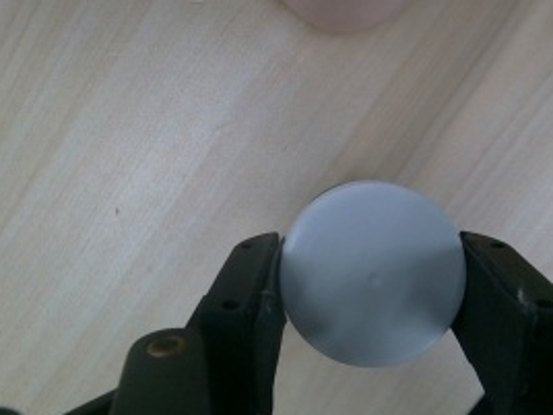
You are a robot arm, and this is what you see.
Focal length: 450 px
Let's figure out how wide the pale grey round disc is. 39 mm
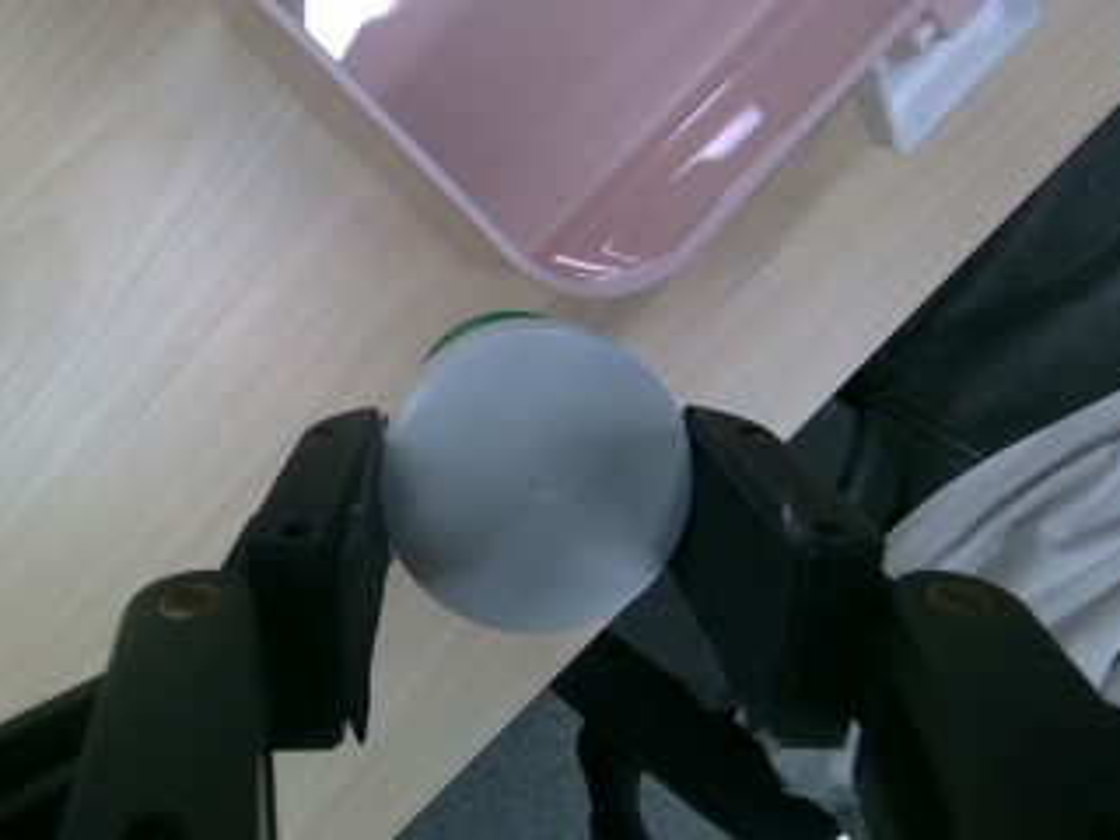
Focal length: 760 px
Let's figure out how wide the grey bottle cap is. 40 mm
